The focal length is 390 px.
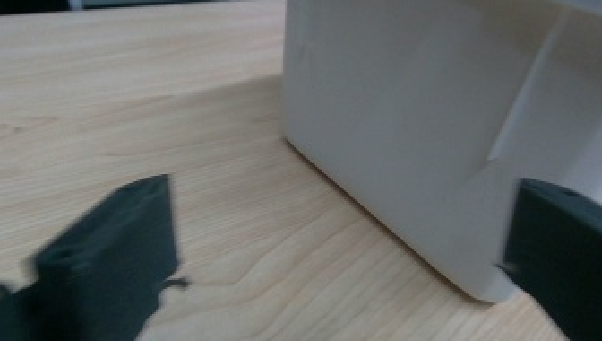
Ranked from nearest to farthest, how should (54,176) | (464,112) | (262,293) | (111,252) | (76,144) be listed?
1. (111,252)
2. (464,112)
3. (262,293)
4. (54,176)
5. (76,144)

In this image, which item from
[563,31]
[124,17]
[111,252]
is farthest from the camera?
[124,17]

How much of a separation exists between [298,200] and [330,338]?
0.08m

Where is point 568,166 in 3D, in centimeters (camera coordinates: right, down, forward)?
(7.9, -0.1, 11.3)

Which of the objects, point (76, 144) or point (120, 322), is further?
point (76, 144)

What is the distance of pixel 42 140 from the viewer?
0.22m

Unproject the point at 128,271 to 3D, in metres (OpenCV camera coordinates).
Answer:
(-0.032, 0.019, 0.072)

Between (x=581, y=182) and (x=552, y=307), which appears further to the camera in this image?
(x=581, y=182)

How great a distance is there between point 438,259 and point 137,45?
302 millimetres

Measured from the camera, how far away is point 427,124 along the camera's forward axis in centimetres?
14.8

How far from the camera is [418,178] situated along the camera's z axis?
16.0 cm

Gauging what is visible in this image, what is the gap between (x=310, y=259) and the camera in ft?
0.57

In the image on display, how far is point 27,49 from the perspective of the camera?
31.1cm

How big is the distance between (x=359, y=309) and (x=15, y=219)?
15.7 cm

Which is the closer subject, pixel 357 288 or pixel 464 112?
pixel 464 112

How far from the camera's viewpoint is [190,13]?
423 mm

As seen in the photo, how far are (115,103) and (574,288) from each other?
0.875 ft

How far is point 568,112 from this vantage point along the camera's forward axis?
108mm

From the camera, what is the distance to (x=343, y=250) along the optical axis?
180mm

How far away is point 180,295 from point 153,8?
35.9cm

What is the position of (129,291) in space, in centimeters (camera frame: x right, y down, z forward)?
(-3.2, 2.3, 7.3)

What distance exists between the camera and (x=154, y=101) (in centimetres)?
26.8

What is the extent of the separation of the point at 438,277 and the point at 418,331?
0.103 feet
